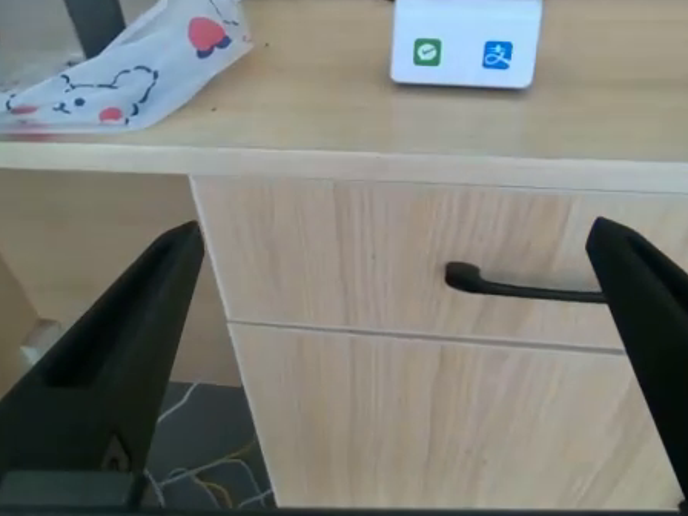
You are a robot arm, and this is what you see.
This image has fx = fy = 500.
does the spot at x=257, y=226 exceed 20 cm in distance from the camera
yes

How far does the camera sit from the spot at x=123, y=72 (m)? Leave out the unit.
0.312

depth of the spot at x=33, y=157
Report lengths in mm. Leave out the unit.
298

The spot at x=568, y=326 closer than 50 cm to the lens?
yes

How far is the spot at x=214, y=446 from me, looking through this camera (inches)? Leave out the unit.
45.4

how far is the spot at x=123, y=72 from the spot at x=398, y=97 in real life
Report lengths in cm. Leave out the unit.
17.3

